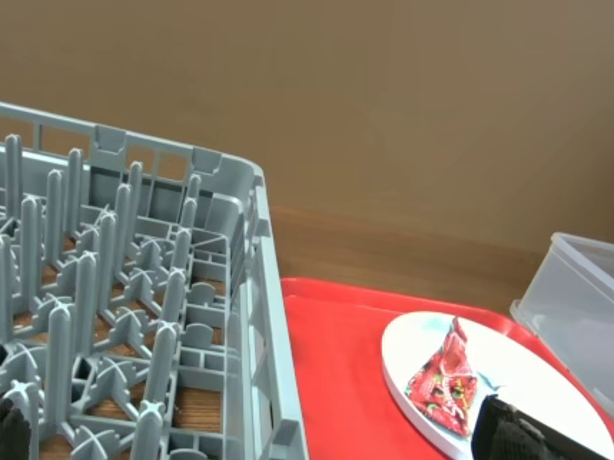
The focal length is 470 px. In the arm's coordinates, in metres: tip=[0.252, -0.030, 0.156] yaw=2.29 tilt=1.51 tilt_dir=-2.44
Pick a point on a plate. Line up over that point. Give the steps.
Plate: pixel (518, 377)
Spot straight below the gripper: below the picture
Error right in the picture ≈ 0.291 m
Error up in the picture ≈ 0.246 m
Picture right, in the arm's axes = (cos(yaw), sin(yaw)) = (cos(2.29), sin(2.29)) = (-0.659, 0.752)
Picture up, in the arm's axes = (-sin(yaw), cos(yaw)) = (-0.752, -0.659)
Move = error right · picture right + error up · picture up = 0.291 · (-0.659, 0.752) + 0.246 · (-0.752, -0.659) = (-0.377, 0.057) m
New position = tip + move = (0.252, -0.030) + (-0.377, 0.057) = (-0.125, 0.027) m
Distance to move = √((-0.377)² + 0.057²) = 0.381 m
Lined up to begin with (within 0.02 m)? 0.381 ≥ 0.02, so no
